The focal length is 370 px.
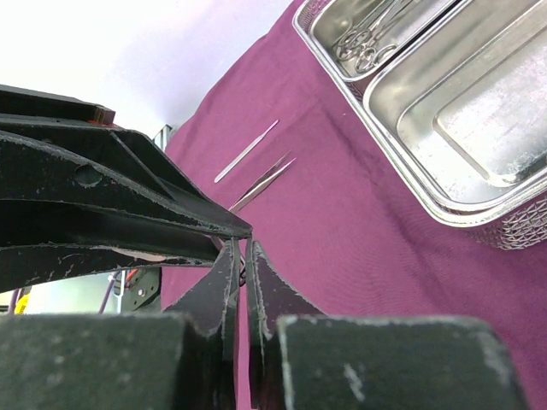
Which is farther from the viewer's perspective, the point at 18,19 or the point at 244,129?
the point at 18,19

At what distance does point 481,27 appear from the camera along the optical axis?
30.2 cm

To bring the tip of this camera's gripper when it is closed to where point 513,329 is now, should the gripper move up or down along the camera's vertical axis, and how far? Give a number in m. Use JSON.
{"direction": "down", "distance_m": 0.053}

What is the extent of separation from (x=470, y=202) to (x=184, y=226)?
0.665 ft

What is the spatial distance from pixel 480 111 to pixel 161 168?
0.239 metres

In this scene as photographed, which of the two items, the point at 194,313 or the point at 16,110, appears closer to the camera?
the point at 194,313

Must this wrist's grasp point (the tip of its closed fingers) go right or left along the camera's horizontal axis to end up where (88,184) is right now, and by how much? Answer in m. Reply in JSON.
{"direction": "left", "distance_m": 0.054}

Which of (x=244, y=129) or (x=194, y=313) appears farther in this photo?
(x=244, y=129)

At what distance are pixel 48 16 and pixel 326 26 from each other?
1.578 ft

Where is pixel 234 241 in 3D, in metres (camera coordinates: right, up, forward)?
(-0.015, -0.014, 0.144)

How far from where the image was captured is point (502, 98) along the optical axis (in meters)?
0.277

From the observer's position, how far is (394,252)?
287 millimetres

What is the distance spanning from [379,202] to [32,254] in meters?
0.258

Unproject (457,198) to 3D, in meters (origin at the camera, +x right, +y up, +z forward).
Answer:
(0.129, 0.004, 0.268)

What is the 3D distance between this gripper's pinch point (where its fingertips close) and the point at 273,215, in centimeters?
25.3

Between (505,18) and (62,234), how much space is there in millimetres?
347

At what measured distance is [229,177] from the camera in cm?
49.8

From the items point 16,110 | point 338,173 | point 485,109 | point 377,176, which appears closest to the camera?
point 16,110

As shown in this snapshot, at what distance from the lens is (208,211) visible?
16.7 cm

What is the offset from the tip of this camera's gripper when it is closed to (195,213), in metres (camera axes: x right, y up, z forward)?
(-0.021, 0.013, 0.006)

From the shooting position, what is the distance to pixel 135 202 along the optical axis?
0.140m

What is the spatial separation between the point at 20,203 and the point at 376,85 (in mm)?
272

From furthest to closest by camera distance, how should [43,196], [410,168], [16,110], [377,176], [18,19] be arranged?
[18,19], [377,176], [410,168], [16,110], [43,196]

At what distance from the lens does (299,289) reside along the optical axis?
1.091 feet

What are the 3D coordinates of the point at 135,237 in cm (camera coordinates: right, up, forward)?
(-5.9, -1.4, 15.3)

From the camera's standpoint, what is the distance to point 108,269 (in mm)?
150

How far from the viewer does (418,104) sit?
12.88 inches
